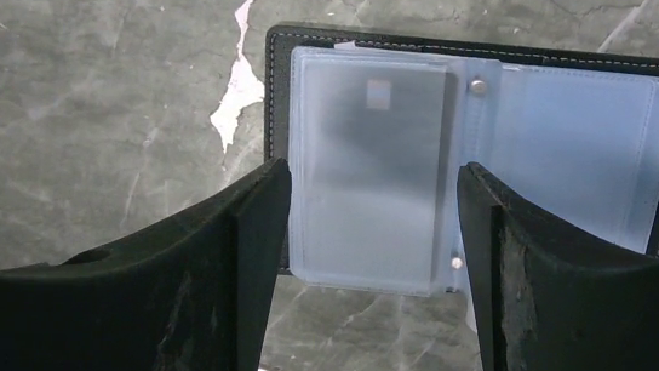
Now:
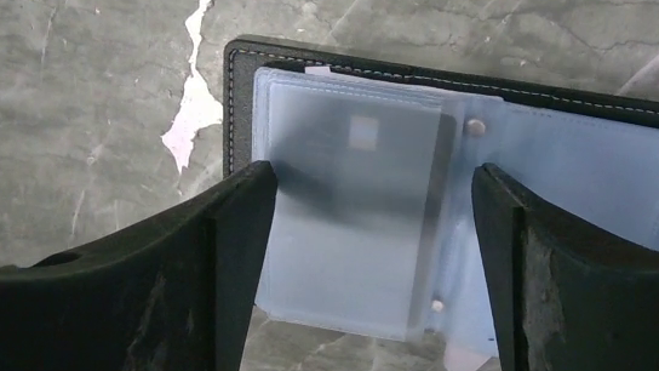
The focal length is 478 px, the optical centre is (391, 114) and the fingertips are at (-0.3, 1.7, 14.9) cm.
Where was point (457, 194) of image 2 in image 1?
[464, 149]
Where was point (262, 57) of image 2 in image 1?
[298, 38]
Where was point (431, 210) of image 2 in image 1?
[443, 165]
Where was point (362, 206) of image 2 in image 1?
[381, 164]
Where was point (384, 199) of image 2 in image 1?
[400, 156]
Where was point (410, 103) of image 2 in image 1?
[419, 65]
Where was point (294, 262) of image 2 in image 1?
[325, 225]
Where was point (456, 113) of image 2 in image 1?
[458, 71]
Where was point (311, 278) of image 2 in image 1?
[342, 237]
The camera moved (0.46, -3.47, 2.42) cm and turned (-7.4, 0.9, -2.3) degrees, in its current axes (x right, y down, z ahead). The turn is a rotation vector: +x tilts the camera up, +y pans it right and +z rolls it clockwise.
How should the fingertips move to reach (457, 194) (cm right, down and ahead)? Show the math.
In image 1: (464, 149)
Lens distortion: small
With the camera's turn undone = (464, 149) rotated by (7.4, -0.9, 2.3) degrees = (456, 90)
Parallax in y = 90 − 194 = -104 px
Pixels from centre = 90 − 114 = -24 px
Depth = (focal length × move down − pixels from centre × move ahead) / parallax = (478 × (-3.47) − (-24) × 2.42) / (-104) = (-1658.66 − (-58.08)) / (-104) = -1600.58 / (-104) = 15.4 cm
Right of the camera = (x − centre x) × depth / focal length = (457 − 391) × 15.4 / 478 = 2.1 cm
Down from the camera = (y − centre y) × depth / focal length = (194 − 114) × 15.4 / 478 = 2.6 cm
Offset = (right, down, depth) − fingertips = (2.1, 2.6, 15.4) − (-0.3, 1.7, 14.9) = (2.4, 0.9, 0.5) cm
Between the fingers? maybe
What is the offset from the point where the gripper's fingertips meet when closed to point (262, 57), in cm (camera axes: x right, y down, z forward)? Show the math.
In image 1: (298, 38)
Lens distortion: small
With the camera's turn undone = (298, 38) rotated by (7.4, -0.9, 2.3) degrees = (292, -31)
Parallax in y = -31 − 57 = -88 px
Pixels from centre = -31 − 114 = -145 px
Depth = (focal length × move down − pixels from centre × move ahead) / parallax = (478 × (-3.47) − (-145) × 2.42) / (-88) = (-1658.66 − (-350.9)) / (-88) = -1307.76 / (-88) = 14.9 cm
Right of the camera = (x − centre x) × depth / focal length = (262 − 391) × 14.9 / 478 = -4.0 cm
Down from the camera = (y − centre y) × depth / focal length = (57 − 114) × 14.9 / 478 = -1.8 cm
Offset = (right, down, depth) − fingertips = (-4.0, -1.8, 14.9) − (-0.3, 1.7, 14.9) = (-3.7, -3.5, 0.0) cm
Between the fingers? no
